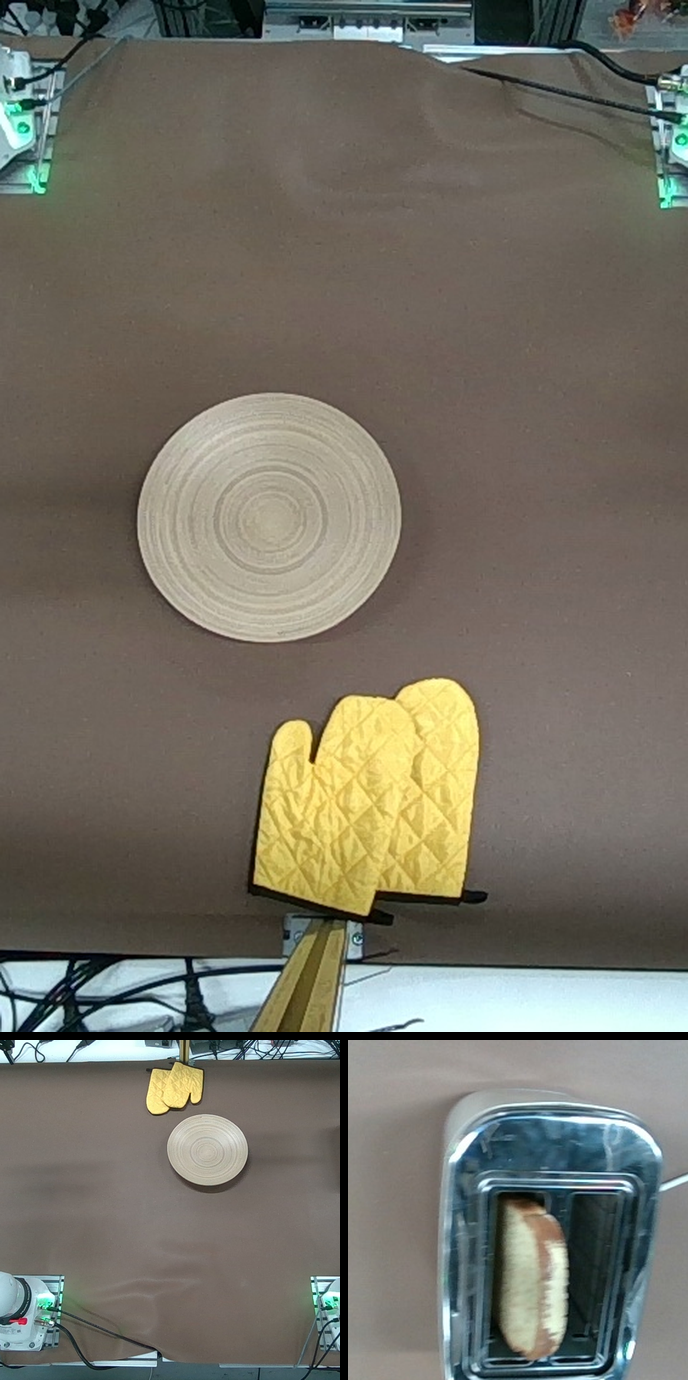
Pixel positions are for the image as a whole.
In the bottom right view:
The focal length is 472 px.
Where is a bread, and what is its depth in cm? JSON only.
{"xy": [533, 1279], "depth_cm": 30.5}
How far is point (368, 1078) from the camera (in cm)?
44.8
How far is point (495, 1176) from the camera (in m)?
0.309
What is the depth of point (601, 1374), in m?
0.377
